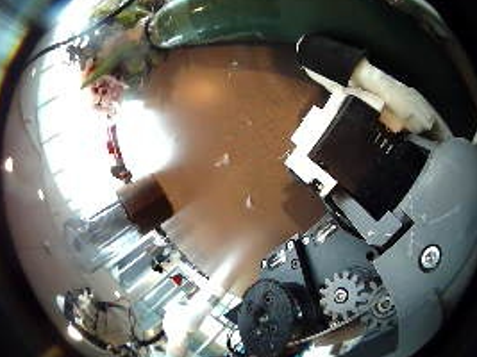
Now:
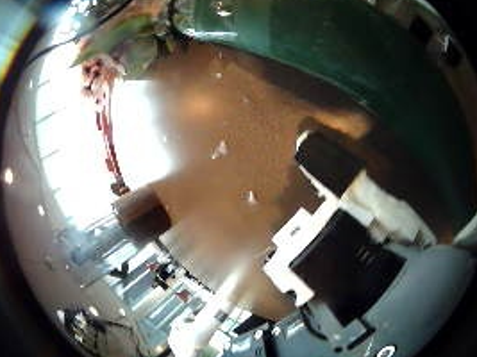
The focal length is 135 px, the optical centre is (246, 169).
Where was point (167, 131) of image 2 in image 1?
[168, 125]
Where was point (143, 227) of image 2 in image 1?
[145, 213]
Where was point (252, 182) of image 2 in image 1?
[247, 183]
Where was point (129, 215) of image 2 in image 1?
[132, 201]
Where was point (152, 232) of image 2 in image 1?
[154, 219]
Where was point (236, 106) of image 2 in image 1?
[236, 117]
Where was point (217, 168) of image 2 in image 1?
[217, 167]
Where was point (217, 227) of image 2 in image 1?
[214, 216]
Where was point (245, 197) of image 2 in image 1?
[240, 193]
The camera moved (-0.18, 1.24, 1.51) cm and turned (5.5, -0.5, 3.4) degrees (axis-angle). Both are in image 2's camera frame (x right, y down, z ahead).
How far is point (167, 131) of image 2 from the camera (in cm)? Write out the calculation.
Same point in image 1: (168, 125)
Lens distortion: too large to triangulate
Depth by eye: about 13.4 cm
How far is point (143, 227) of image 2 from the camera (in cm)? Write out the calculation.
Same point in image 1: (145, 213)
Lens distortion: too large to triangulate
Depth by eye: about 20.0 cm
